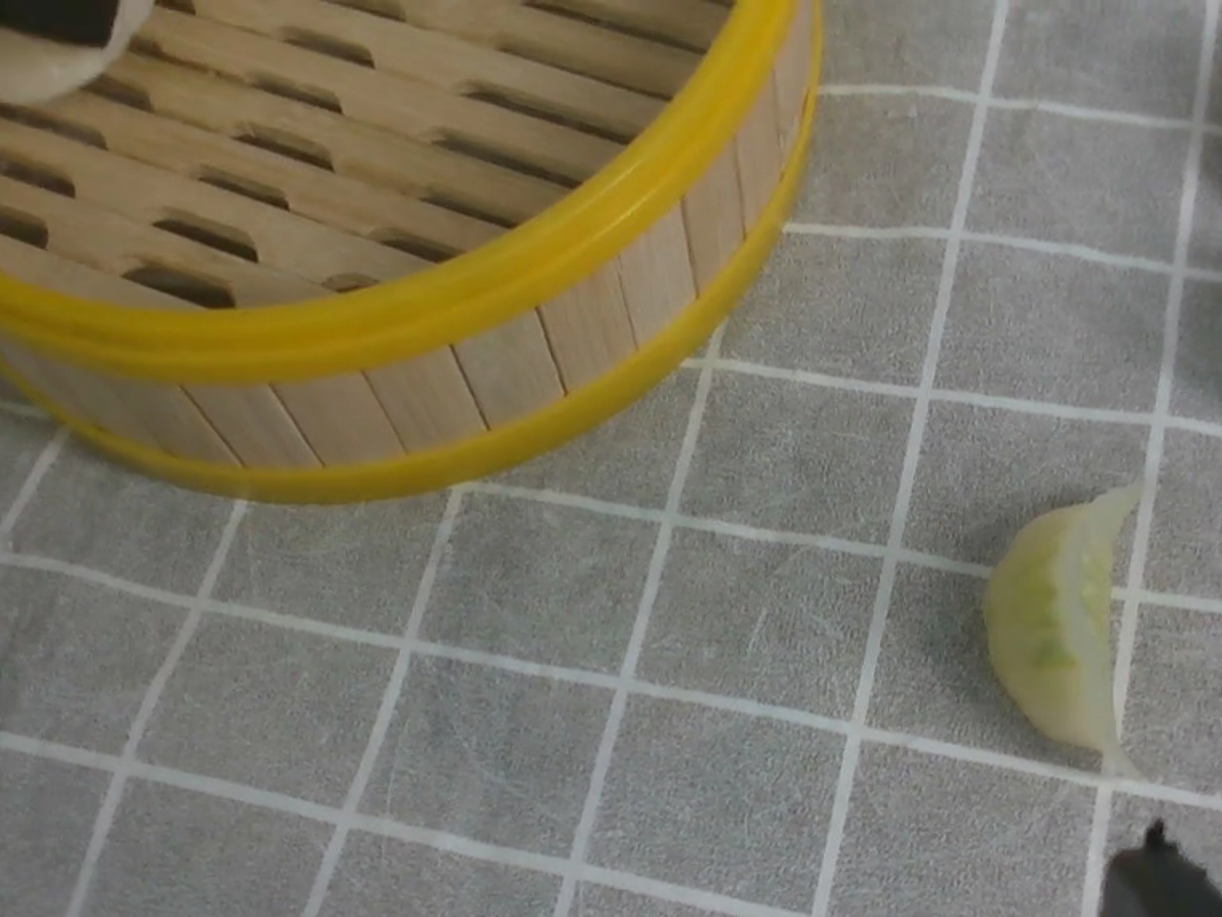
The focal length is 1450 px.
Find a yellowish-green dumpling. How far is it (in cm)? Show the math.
Pixel: (1062, 628)
Opposite edges: (1059, 743), (1061, 507)
Size in the image = sqrt((1061 - 1059)**2 + (743 - 507)**2) = 236 px
Physical size ~ 4.7 cm
Distance = focal length * physical size / size in the image = 1450 * 4.7 / 236 = 28.9 cm
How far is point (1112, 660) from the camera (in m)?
0.29
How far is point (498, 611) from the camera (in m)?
0.32
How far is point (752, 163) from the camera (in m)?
0.31
